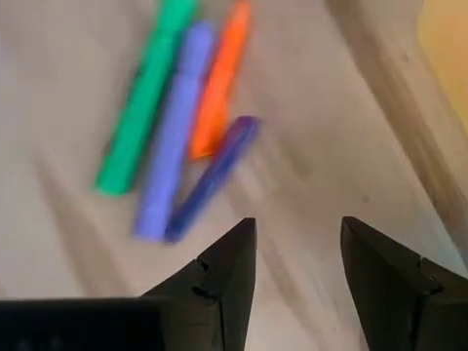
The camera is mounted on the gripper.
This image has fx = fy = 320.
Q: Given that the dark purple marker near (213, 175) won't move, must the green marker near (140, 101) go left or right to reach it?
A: right
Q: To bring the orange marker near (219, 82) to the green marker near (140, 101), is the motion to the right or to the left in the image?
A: left
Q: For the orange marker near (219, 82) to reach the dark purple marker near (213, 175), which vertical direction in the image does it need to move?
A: down
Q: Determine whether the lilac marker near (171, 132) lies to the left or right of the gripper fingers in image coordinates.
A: left
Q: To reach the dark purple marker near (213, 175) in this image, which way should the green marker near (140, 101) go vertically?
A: down
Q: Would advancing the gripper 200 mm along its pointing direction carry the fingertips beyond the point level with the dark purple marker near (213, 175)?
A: yes
